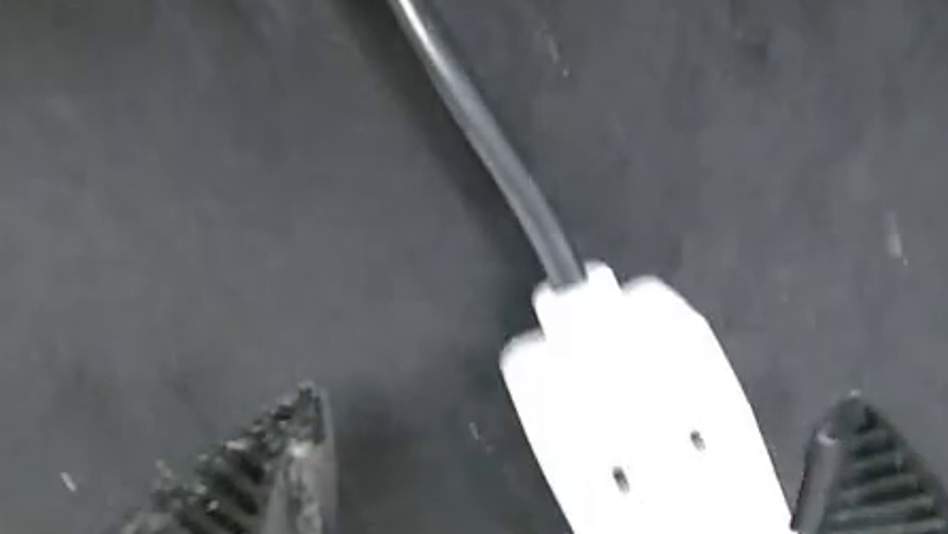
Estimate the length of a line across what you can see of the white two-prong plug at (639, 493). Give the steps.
Actual size ~ 3.0 cm
Edge pixels: (573, 527), (759, 434)
Size in pixels = sqrt((759 - 573)**2 + (527 - 434)**2) = 208 px
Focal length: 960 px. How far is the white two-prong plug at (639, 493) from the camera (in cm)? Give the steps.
Depth = focal length * actual size / size in pixels = 960 * 3.0 / 208 = 13.8 cm
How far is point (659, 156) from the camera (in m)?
0.136
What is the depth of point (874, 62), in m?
0.131
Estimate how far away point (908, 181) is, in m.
0.139
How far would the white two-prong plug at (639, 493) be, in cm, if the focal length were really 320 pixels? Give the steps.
Depth = focal length * actual size / size in pixels = 320 * 3.0 / 208 = 4.6 cm
